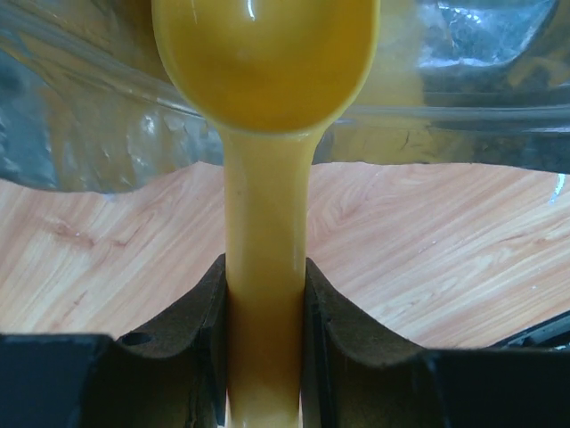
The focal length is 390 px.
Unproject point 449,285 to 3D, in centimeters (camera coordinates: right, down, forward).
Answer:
(11.0, 4.8, 26.2)

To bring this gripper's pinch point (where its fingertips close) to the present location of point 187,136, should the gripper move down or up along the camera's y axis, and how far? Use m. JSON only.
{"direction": "up", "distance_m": 0.058}

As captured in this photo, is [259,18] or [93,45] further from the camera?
[93,45]

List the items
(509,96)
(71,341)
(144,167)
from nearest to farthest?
1. (71,341)
2. (509,96)
3. (144,167)

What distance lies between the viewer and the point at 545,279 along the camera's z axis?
0.26 m

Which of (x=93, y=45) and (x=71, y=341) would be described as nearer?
(x=71, y=341)

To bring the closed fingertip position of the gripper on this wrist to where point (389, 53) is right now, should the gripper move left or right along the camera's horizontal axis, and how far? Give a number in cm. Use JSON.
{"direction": "right", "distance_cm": 5.2}

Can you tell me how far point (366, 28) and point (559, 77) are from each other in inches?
5.00

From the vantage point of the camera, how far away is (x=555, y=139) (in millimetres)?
194

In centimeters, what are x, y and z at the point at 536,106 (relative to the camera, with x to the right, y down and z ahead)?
(11.8, -5.0, 18.4)

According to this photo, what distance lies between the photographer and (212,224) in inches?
9.26

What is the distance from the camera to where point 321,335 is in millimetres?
82

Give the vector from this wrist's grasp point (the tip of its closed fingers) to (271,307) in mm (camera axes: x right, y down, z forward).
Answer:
(3, 7, -43)

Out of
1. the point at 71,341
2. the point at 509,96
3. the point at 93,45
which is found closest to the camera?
the point at 71,341

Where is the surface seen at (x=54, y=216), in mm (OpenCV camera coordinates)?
(-144, 1, 234)

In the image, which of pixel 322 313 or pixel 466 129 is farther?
pixel 466 129

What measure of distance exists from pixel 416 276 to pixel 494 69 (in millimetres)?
136

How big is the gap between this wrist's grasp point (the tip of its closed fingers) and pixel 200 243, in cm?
10.7

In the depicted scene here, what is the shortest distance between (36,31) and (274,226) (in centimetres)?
13.7

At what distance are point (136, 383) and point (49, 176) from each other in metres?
0.20

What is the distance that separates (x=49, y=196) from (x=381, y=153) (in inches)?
7.64

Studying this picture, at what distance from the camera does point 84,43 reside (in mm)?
159

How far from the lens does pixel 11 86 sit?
170 mm

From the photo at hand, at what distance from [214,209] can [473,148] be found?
0.14 m

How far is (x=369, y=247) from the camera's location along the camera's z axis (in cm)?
24.4

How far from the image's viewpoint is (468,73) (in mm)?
174

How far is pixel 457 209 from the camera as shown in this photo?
0.23 metres
